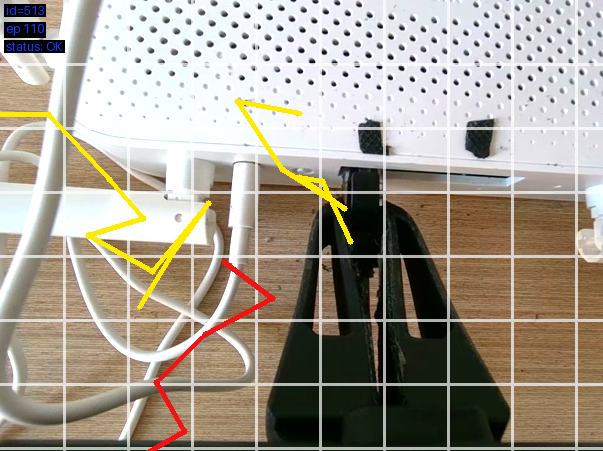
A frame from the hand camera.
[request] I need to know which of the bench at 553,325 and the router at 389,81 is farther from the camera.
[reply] the bench
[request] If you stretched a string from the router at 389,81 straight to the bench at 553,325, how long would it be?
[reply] approx. 4.3 in
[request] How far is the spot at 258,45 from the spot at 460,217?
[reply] approx. 3.8 in
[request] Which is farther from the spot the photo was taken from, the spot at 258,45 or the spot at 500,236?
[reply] the spot at 500,236
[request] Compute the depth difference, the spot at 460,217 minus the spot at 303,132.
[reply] approx. 1.8 in
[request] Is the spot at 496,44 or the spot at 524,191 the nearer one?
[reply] the spot at 496,44
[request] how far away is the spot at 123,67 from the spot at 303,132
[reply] approx. 2.0 in
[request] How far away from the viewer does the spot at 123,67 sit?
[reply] approx. 4.3 in
